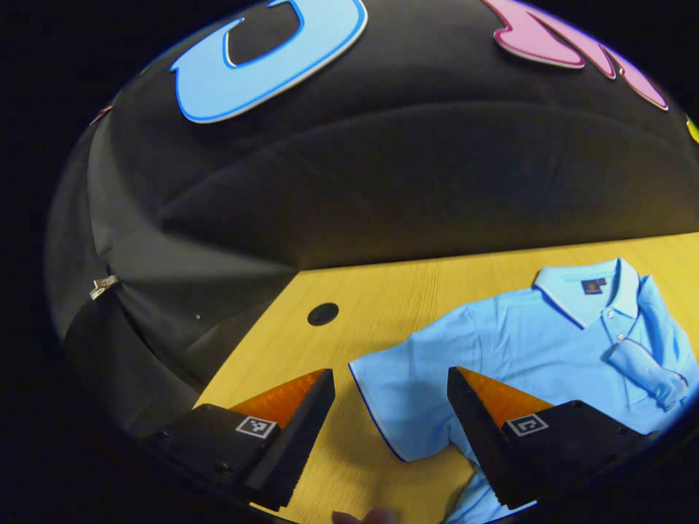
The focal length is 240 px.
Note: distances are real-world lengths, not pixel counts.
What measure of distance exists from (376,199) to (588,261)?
0.33m

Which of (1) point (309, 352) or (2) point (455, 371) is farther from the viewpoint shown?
(1) point (309, 352)

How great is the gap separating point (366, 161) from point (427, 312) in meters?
0.21

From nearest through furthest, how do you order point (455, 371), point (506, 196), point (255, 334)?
point (455, 371)
point (506, 196)
point (255, 334)

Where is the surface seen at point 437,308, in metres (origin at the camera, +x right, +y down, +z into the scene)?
(0.105, 0.064, 0.261)

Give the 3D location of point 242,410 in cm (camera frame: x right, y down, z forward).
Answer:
(-5.7, 8.1, 8.3)

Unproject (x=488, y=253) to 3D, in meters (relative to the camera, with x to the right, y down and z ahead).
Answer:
(0.215, -0.016, 0.317)

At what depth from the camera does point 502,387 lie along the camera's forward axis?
0.09m

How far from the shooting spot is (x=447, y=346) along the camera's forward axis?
8.19 inches

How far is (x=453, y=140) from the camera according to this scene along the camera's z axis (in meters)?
0.19

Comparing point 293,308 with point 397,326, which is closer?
point 397,326

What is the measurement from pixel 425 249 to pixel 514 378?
0.24 metres

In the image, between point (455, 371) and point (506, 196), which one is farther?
point (506, 196)

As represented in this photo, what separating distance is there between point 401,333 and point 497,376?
0.392ft

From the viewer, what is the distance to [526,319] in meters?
0.19

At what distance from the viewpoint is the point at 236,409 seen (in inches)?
3.30

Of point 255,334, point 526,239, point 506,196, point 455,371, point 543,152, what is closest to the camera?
point 455,371

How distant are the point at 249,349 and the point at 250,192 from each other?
0.26 m

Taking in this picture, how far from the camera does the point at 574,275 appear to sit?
189 mm

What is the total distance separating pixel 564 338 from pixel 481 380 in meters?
0.14

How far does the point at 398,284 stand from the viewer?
1.090 feet

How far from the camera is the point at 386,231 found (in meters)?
0.32

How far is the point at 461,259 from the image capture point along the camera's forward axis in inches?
13.09
